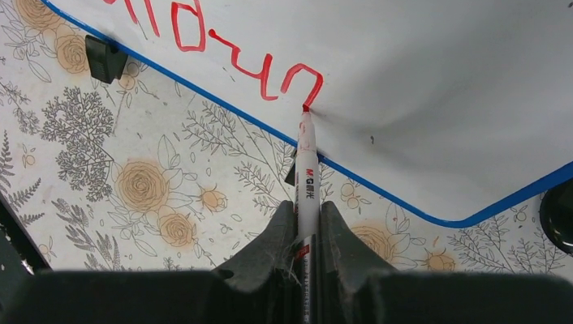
Query: is the marker at 308,157 closer than 8.7 cm to the camera
(yes/no)
Result: no
Query: Which of the spot at 128,50 and the spot at 185,258 is the camera farther from?
Result: the spot at 185,258
Query: Q: distance between the spot at 53,153 and the marker at 308,157 in cm?
Result: 22.8 cm
Query: For the log: distance between the spot at 459,90 and the spot at 508,68 in cm?
Result: 1.9 cm
Query: Compared with the spot at 53,153, is the spot at 305,95 farther from the camera? (yes/no)
Result: no
